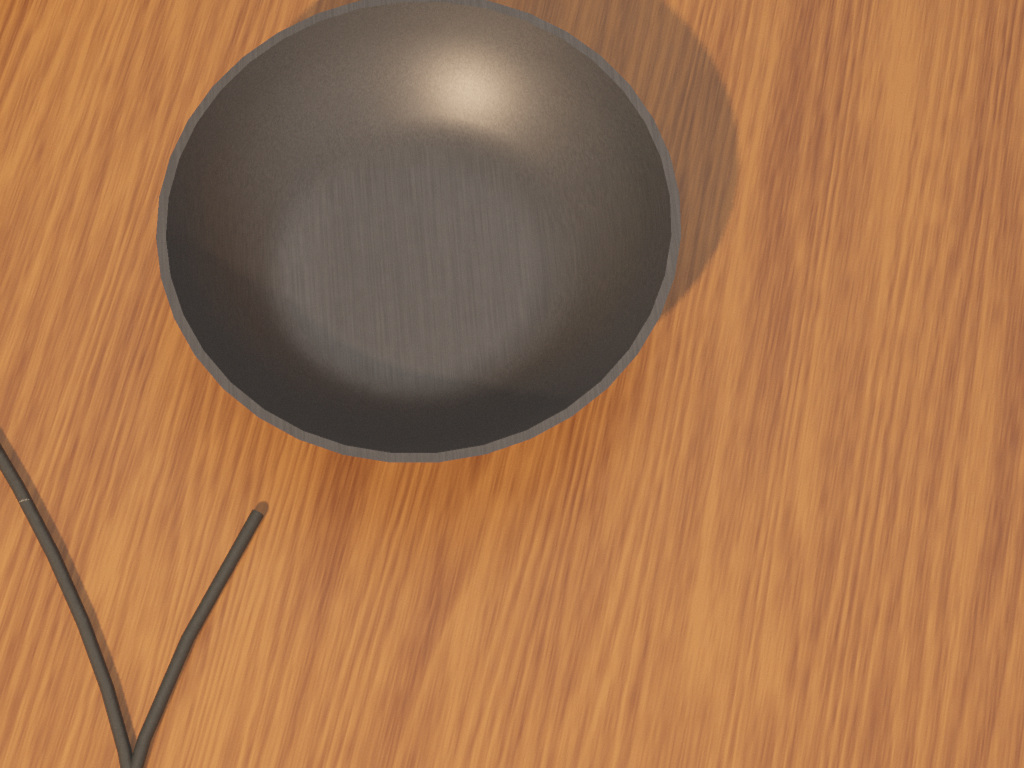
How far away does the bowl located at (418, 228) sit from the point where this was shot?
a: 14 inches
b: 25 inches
b: 25 inches
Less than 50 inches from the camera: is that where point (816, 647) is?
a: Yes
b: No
a: Yes
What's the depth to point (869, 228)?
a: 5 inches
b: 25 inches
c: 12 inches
b: 25 inches
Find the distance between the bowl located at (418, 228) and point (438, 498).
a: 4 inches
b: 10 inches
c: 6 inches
a: 4 inches
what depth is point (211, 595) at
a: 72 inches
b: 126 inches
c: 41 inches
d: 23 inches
d: 23 inches
